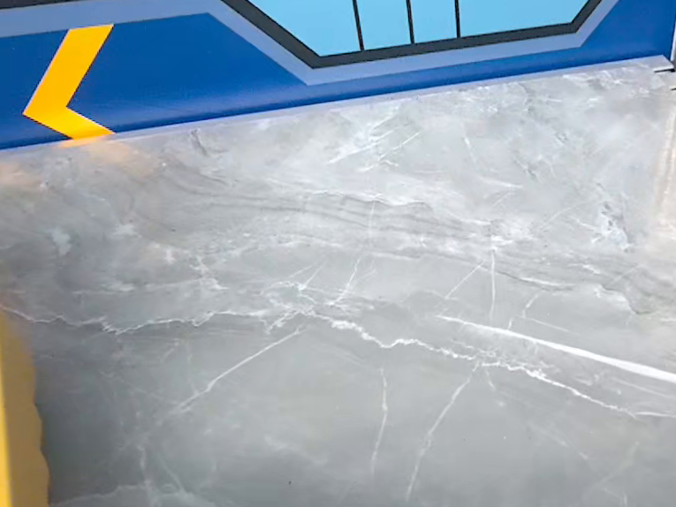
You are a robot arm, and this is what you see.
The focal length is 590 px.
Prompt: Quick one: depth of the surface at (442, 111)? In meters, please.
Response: 0.399 m

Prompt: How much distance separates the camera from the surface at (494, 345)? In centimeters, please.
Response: 24.8 cm

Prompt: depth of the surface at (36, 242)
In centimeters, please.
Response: 36.8 cm

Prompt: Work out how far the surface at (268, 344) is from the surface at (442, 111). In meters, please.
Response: 0.202 m

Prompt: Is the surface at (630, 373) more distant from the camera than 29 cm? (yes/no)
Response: no

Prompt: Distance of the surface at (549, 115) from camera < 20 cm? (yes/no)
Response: no

